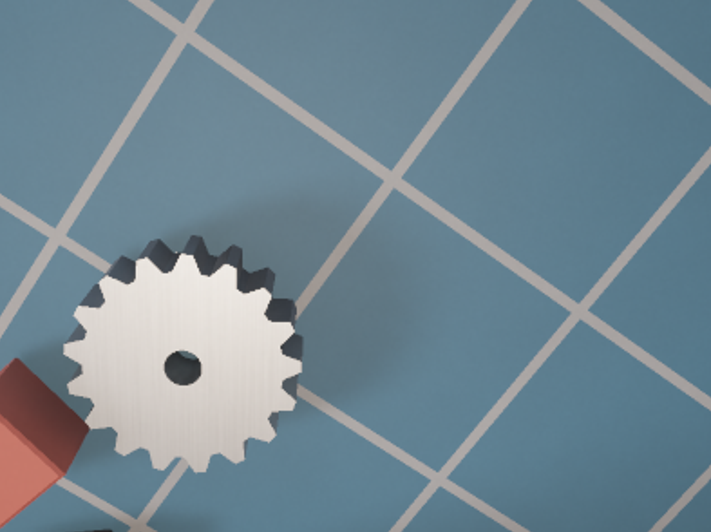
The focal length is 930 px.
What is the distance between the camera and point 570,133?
19.3cm

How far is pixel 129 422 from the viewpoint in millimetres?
194

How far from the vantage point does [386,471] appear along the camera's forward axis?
0.705 feet

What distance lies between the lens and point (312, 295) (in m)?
0.20

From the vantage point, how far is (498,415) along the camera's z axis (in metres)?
0.21

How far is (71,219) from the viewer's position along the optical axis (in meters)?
0.20

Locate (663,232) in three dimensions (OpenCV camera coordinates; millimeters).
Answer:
(65, -7, 200)

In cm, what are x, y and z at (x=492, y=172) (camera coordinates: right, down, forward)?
(2.9, -1.9, 19.5)

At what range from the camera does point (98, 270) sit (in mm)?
199

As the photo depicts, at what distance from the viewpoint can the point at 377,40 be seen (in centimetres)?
18.7
